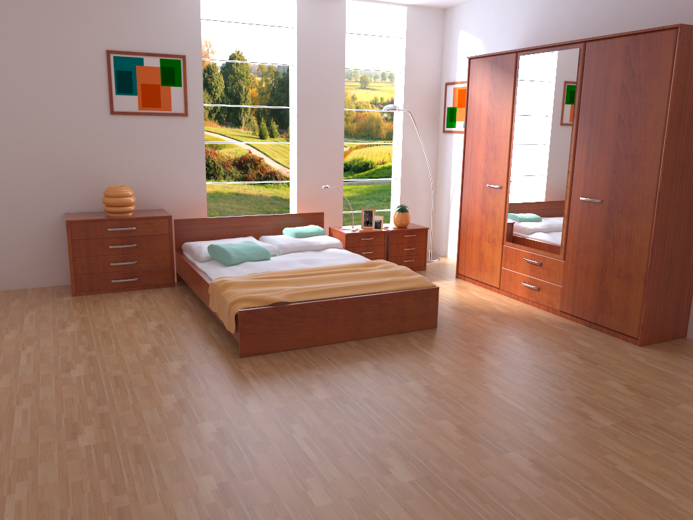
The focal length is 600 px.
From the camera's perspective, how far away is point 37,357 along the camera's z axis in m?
3.57

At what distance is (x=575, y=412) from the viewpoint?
2986 millimetres

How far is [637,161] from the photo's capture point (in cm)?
383

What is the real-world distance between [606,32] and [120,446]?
4.31 meters

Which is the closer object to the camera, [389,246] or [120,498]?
[120,498]

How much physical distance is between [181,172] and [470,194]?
2602 mm

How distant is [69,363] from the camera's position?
349 cm

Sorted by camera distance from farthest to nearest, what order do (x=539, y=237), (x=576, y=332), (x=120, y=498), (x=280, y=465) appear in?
1. (x=539, y=237)
2. (x=576, y=332)
3. (x=280, y=465)
4. (x=120, y=498)

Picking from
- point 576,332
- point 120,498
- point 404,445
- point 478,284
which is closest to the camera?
point 120,498

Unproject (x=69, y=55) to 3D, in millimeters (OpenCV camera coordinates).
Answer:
(-2234, -1650, 4837)

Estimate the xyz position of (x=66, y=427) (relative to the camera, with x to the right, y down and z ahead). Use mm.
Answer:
(-1283, 768, 2751)

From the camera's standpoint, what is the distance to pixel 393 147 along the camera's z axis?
6513mm

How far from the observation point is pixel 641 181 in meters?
3.82

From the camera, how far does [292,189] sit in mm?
6024

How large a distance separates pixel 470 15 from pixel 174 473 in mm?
5151

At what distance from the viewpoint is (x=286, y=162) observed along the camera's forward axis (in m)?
7.96

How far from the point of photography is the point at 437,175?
661cm

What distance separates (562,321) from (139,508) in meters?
3.26

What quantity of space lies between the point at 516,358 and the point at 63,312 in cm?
322

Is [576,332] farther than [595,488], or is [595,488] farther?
[576,332]

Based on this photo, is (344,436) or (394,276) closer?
(344,436)

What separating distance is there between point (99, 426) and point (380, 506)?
1.39m

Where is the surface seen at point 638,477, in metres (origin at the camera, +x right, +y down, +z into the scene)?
(1.19, 0.88, 2.44)
